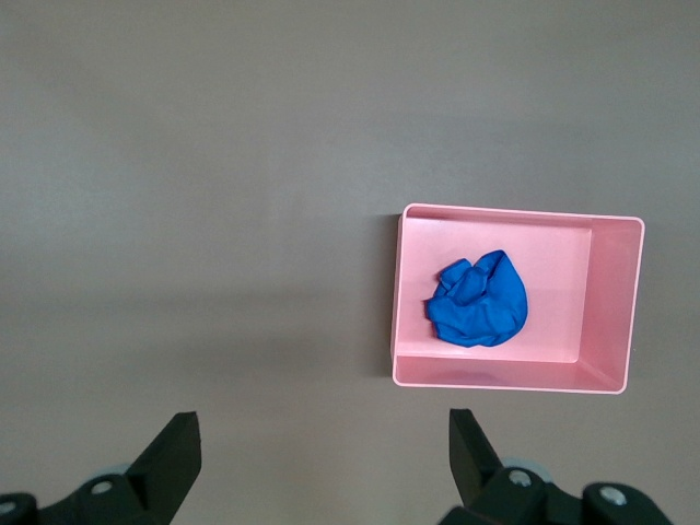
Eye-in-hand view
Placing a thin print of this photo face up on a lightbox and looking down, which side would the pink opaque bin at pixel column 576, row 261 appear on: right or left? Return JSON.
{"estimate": "right"}
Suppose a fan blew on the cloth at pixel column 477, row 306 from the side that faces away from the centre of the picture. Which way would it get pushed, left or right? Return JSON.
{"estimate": "left"}
